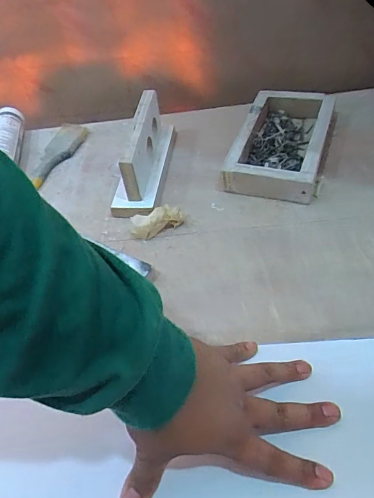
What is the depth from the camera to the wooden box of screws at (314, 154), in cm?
58.4
